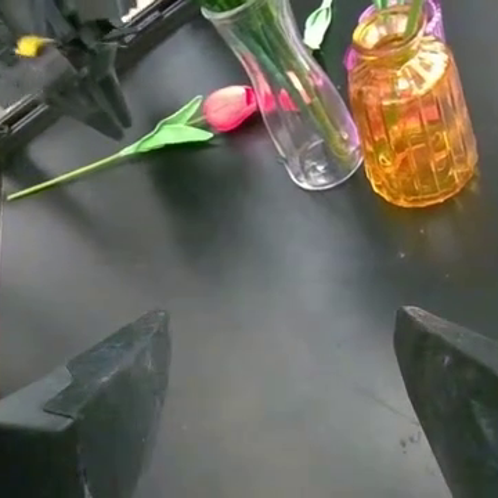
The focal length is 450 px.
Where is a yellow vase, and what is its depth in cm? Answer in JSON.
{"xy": [406, 94], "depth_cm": 22.3}
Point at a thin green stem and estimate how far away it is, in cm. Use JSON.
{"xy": [121, 154], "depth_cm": 47.2}
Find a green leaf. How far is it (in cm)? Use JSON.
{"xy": [317, 22], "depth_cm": 42.6}
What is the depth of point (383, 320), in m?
0.257
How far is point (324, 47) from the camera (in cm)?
41.2
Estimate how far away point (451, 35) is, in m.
0.350
